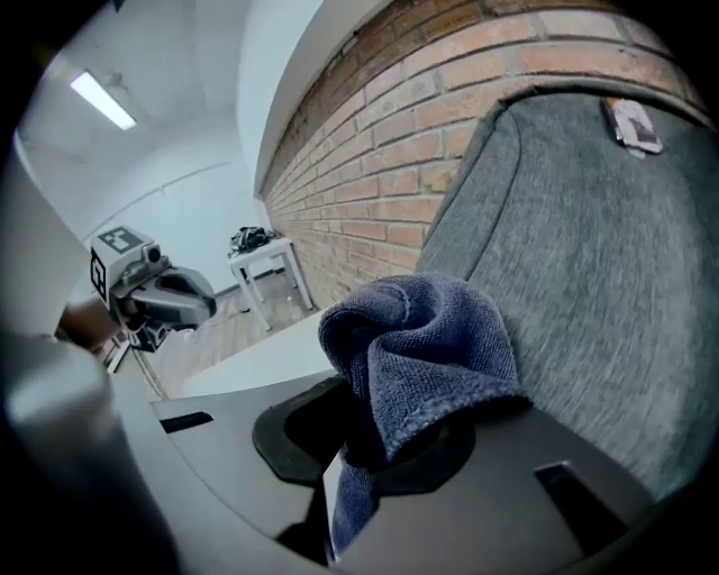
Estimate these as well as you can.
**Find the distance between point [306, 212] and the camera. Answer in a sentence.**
Point [306, 212] sits 87.9 centimeters from the camera.

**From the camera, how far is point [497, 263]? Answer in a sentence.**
The range from the camera to point [497, 263] is 7.4 centimeters.

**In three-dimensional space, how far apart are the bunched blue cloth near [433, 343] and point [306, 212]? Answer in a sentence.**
Going straight from the bunched blue cloth near [433, 343] to point [306, 212] covers 98.6 centimeters.

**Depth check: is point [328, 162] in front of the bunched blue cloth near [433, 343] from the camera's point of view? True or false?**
False.

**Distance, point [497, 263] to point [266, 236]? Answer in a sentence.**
The actual distance between point [497, 263] and point [266, 236] is close to 202.0 centimeters.

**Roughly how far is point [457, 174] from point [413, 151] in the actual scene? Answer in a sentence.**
The estimated distance from point [413, 151] to point [457, 174] is 20.7 centimeters.

